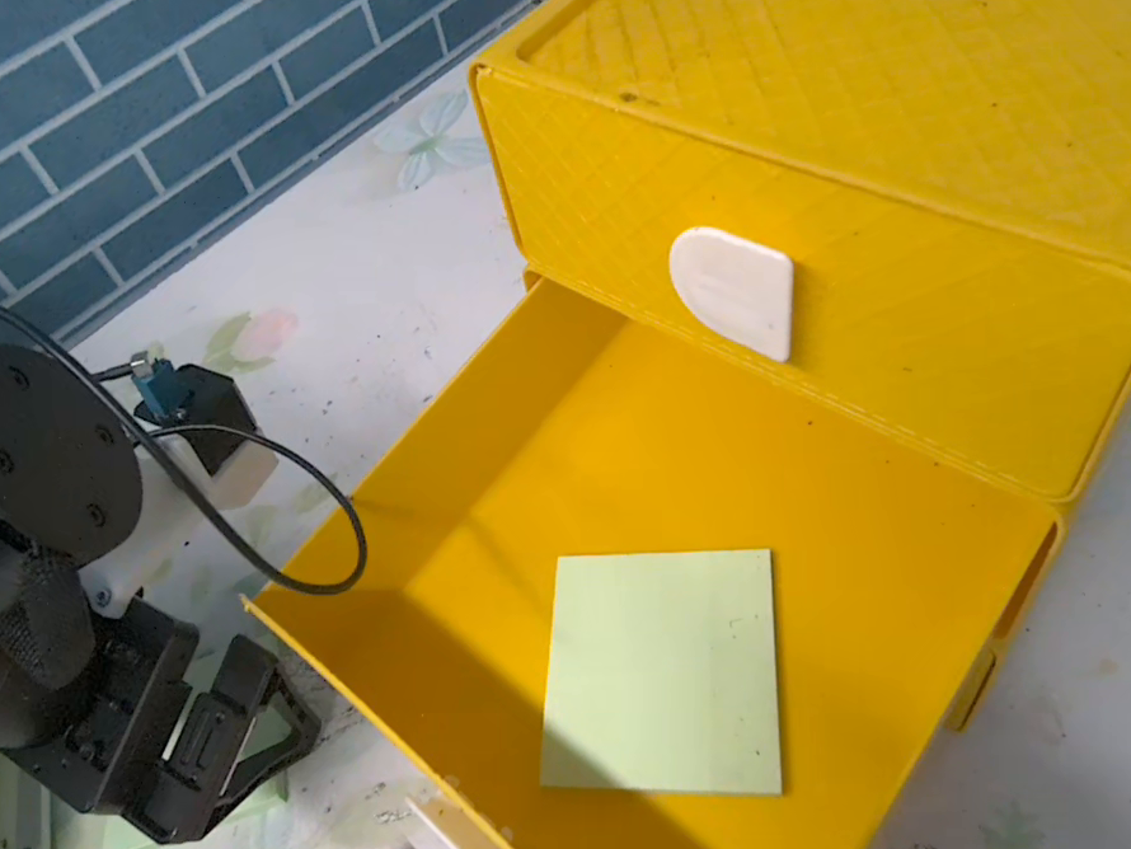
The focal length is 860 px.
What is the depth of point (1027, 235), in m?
0.17
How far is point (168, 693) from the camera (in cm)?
30.8
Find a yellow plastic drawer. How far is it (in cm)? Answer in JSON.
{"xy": [602, 441], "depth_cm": 34.4}
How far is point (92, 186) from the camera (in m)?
0.62
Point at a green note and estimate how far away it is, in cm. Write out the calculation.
Position in the image: (662, 632)
Edges: (549, 672), (775, 672)
Size in the image = 775 - 549 = 226 px
True size ~ 7.5 cm
Depth = focal length * true size / size in the image = 860 * 7.5 / 226 = 28.5 cm
